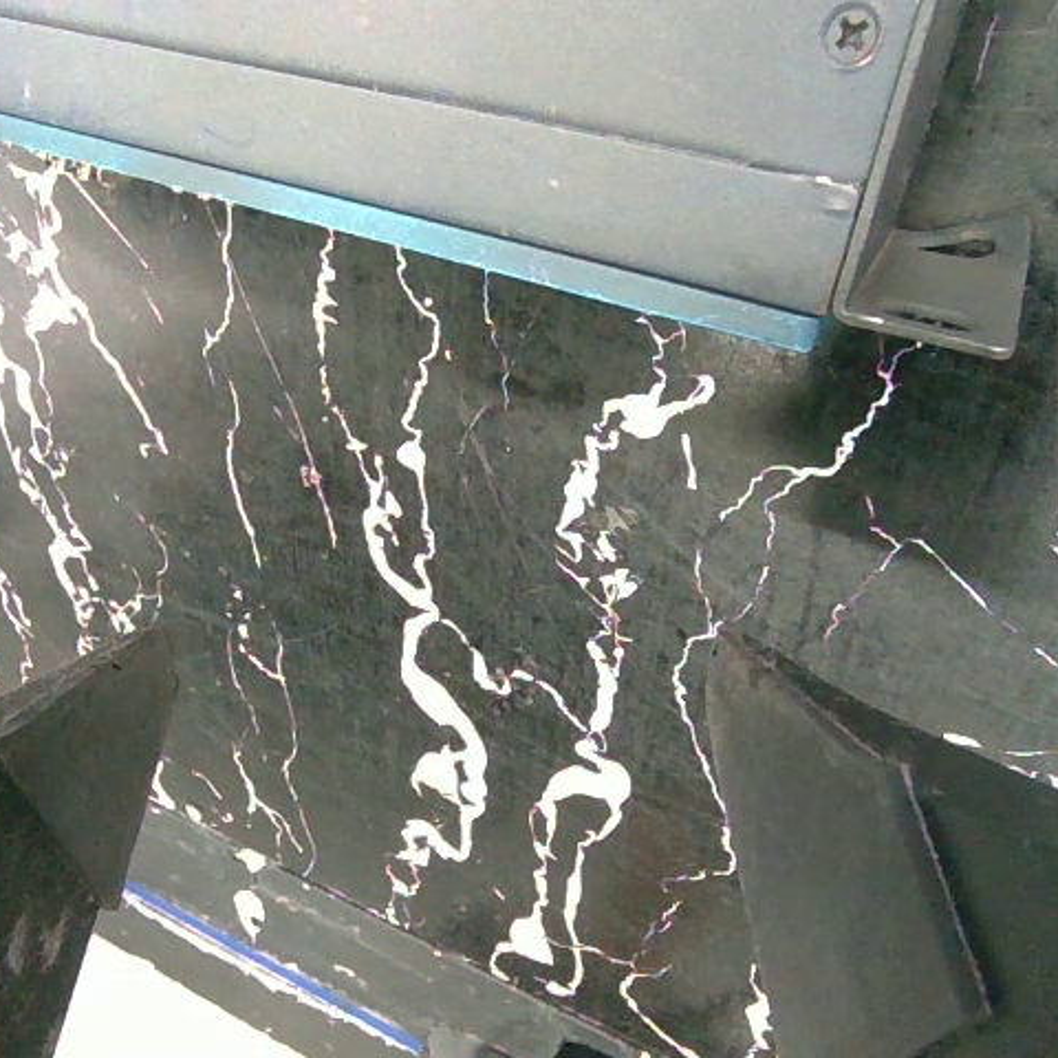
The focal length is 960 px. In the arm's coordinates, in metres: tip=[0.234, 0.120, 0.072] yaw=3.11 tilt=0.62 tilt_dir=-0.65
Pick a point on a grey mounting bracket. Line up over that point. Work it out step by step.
Grey mounting bracket: pixel (931, 285)
Where the gripper would land: (590, 493)
Error right in the picture: about 0.056 m
Error up in the picture: about 0.057 m
Picture right, in the arm's axes = (cos(yaw), sin(yaw)) = (cos(3.11), sin(3.11)) = (-1.000, 0.032)
Picture up, in the arm's axes = (-sin(yaw), cos(yaw)) = (-0.032, -1.000)
Move = error right * picture right + error up * picture up = 0.056 * (-1.000, 0.032) + 0.057 * (-0.032, -1.000) = (-0.058, -0.055) m
New position = tip + move = (0.234, 0.120) + (-0.058, -0.055) = (0.176, 0.065) m
Distance to move = sqrt((-0.058)^2 + (-0.055)^2) = 0.080 m
Lined up before moving (within 0.02 m)? 0.080 >= 0.02, so no
